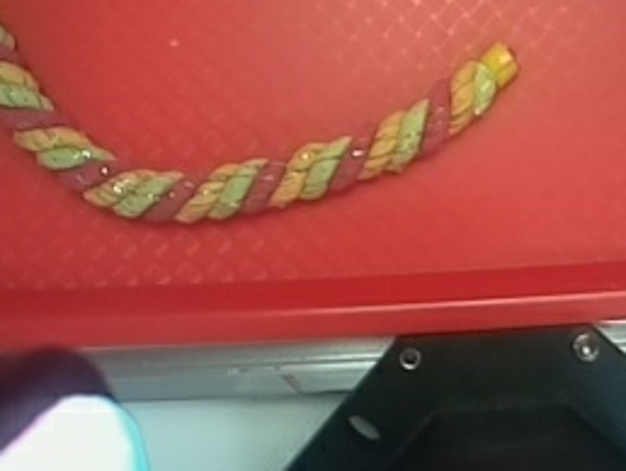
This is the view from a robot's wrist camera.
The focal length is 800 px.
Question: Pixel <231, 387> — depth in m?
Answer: About 0.304 m

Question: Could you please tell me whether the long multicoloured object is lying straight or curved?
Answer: Curved

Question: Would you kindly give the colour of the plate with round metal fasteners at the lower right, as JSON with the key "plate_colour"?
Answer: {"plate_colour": "black"}

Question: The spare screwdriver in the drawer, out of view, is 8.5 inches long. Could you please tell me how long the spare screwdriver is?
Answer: 8.5 inches

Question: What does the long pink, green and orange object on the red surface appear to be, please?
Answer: A twisted rope

